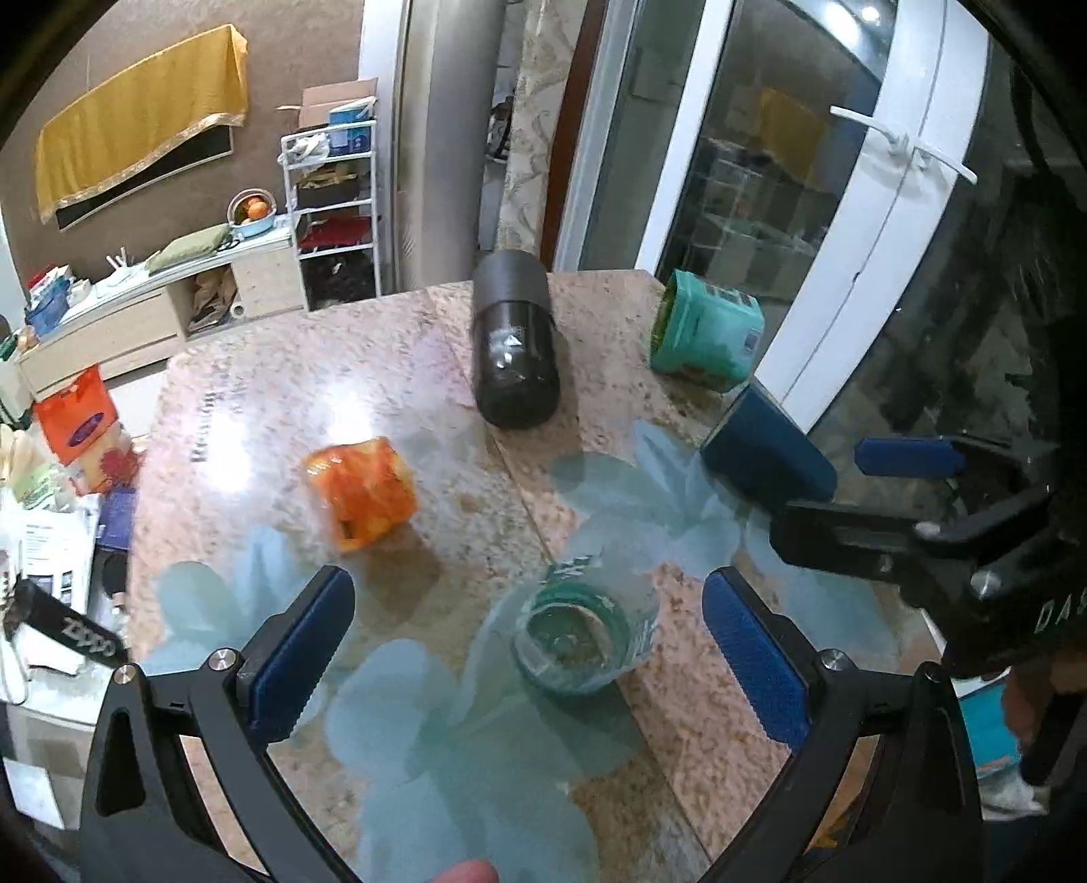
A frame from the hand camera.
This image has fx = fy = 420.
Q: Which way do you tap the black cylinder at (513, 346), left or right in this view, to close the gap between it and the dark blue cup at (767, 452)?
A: right
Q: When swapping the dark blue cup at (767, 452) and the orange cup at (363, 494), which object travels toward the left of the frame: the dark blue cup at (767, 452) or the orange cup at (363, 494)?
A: the dark blue cup
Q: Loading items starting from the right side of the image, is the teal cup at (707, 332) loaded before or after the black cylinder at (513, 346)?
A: before
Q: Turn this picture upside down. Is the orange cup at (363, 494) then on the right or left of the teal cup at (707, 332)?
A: right
